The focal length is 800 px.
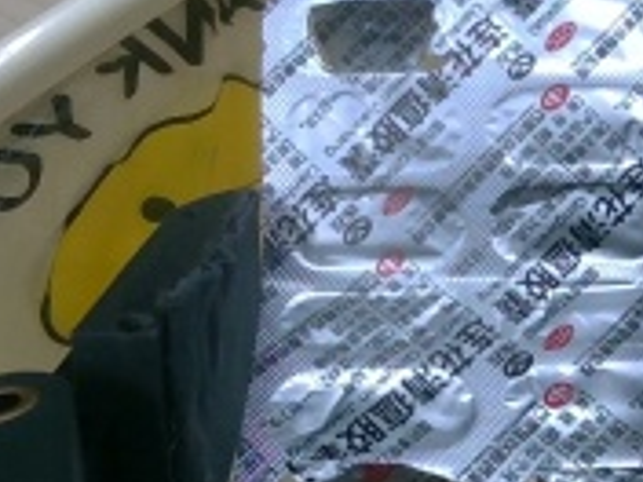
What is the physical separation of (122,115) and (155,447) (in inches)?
4.38

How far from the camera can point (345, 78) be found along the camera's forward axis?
0.090m

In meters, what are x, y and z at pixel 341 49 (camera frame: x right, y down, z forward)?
(0.002, -0.022, 0.091)

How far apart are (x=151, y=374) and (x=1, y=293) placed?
0.379ft

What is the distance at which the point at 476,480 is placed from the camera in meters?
0.075

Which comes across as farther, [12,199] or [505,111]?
[12,199]

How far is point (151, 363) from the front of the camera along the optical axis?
0.065m

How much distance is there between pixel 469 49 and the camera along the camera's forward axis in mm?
89

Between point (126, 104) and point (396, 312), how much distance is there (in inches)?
3.92

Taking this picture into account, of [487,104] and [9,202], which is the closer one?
[487,104]

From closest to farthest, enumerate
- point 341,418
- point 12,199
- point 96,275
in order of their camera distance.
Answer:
1. point 341,418
2. point 12,199
3. point 96,275

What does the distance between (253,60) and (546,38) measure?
0.107 m

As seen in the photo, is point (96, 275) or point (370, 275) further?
point (96, 275)

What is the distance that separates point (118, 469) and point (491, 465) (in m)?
0.033

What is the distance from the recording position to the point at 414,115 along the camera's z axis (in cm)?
8.9

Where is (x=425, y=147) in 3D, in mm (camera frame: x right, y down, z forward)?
(12, -10, 88)

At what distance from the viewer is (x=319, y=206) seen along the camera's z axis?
0.294 ft

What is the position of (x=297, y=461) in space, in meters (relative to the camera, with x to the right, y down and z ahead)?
(-0.002, 0.021, 0.080)

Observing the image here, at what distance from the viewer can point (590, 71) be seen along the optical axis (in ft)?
0.285

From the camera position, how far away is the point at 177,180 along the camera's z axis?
0.634ft

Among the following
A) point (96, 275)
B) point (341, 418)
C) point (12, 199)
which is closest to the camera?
point (341, 418)

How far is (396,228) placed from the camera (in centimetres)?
8.8
